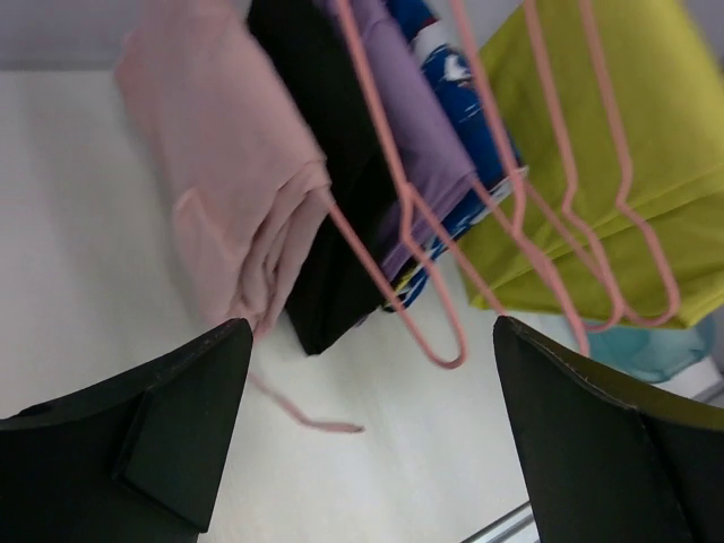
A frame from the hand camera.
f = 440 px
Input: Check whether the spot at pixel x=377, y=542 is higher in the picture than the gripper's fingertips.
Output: no
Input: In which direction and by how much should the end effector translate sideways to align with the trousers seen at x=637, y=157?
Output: 19.6 cm right
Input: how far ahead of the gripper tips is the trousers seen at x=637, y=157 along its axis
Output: 19.3 cm
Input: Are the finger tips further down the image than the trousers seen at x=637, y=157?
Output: yes
